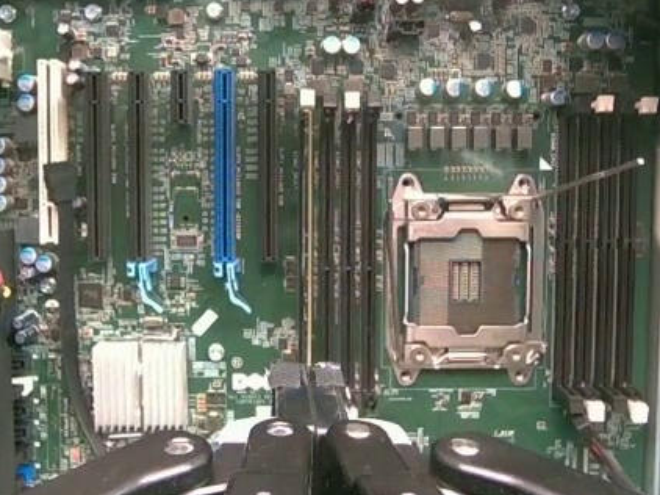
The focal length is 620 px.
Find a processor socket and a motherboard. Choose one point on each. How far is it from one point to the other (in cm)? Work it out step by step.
Processor socket: at (463, 252), depth ≈ 30.0 cm
Motherboard: at (324, 171), depth ≈ 30.1 cm
Gap across the image ≈ 7.9 cm
Depth gap = 30.1 − 30.0 = 0.1 cm
Total distance = √(gap across the image² + depth gap²) = √(7.9² + 0.1²) = 7.9 cm
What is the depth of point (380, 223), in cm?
30.3
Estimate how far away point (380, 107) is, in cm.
28.4
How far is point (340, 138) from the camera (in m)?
0.300
